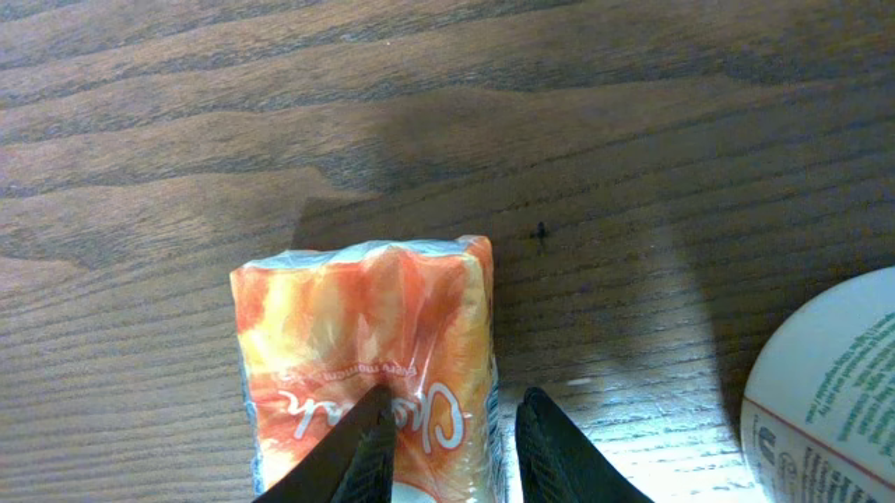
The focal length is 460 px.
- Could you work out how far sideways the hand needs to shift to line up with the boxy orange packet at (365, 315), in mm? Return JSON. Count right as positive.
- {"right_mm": -15}
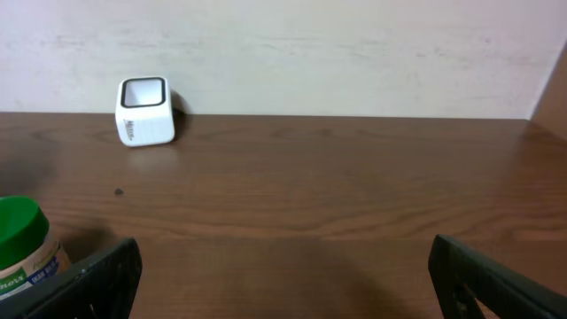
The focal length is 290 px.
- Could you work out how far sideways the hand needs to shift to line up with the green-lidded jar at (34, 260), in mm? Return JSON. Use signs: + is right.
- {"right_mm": -183}
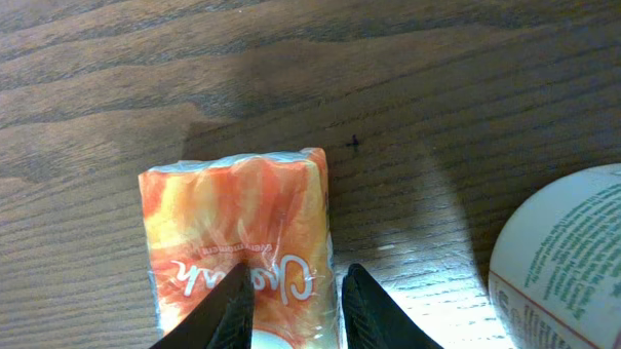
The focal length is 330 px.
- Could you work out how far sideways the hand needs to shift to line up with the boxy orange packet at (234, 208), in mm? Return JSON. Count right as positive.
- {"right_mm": -15}
